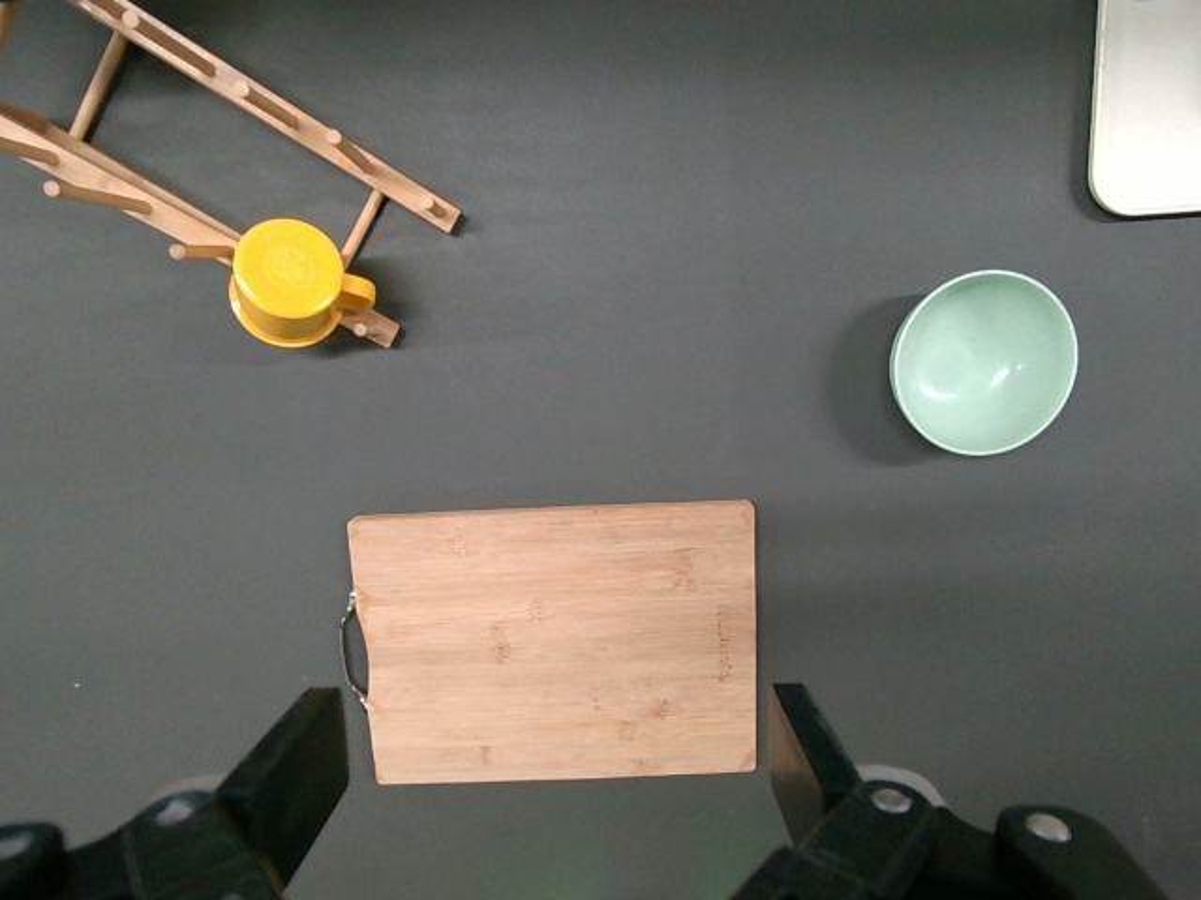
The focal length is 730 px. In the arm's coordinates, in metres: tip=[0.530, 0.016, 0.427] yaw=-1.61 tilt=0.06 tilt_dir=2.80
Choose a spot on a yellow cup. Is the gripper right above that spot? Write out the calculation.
Yellow cup: at (293, 289)
Where the gripper would land: (602, 458)
Offset right in the picture: about -0.196 m
Offset up in the picture: about 0.130 m
Picture right, in the arm's axes = (cos(yaw), sin(yaw)) = (cos(-1.61), sin(-1.61)) = (-0.039, -0.999)
Picture up, in the arm's axes = (-sin(yaw), cos(yaw)) = (0.999, -0.039)
Move = offset right * picture right + offset up * picture up = -0.196 * (-0.039, -0.999) + 0.130 * (0.999, -0.039) = (0.138, 0.191) m
Goal = tip + move = (0.530, 0.016) + (0.138, 0.191) = (0.668, 0.207) m
Length of the move = sqrt(0.138^2 + 0.191^2) = 0.236 m
Lined up (within 0.02 m)? 0.236 >= 0.02, so no
